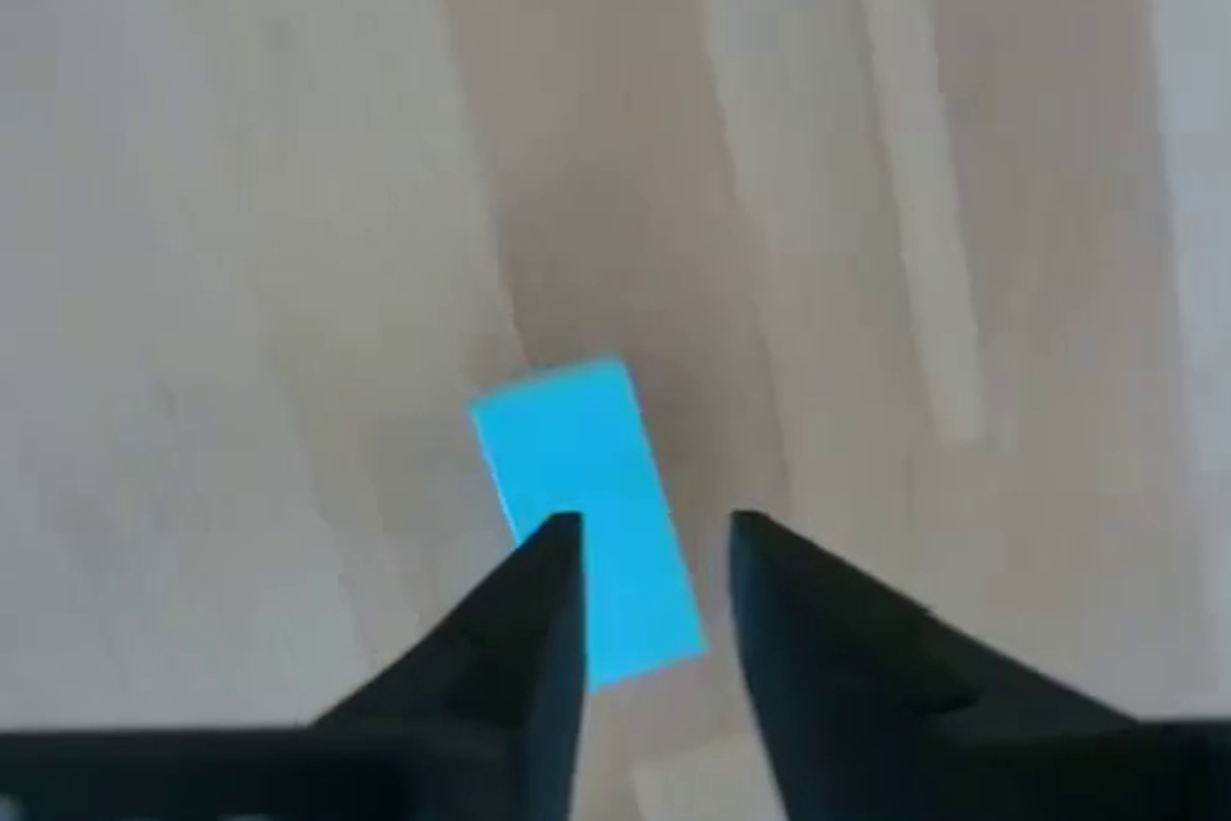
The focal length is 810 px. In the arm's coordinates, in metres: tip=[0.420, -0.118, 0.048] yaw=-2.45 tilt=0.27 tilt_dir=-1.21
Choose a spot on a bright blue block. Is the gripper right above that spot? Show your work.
Bright blue block: pixel (564, 439)
Where the gripper would land: (626, 519)
Offset right in the image ≈ -0.010 m
Offset up in the image ≈ 0.013 m
Image right, in the arm's axes = (cos(yaw), sin(yaw)) = (cos(-2.45), sin(-2.45)) = (-0.770, -0.638)
Image up, in the arm's axes = (-sin(yaw), cos(yaw)) = (0.638, -0.770)
Move = offset right * image right + offset up * image up = -0.010 * (-0.770, -0.638) + 0.013 * (0.638, -0.770) = (0.016, -0.004) m
Goal = tip + move = (0.420, -0.118) + (0.016, -0.004) = (0.436, -0.122) m
Length of the move = sqrt(0.016^2 + (-0.004)^2) = 0.016 m
Lined up (within 0.02 m)? 0.016 < 0.02, so yes
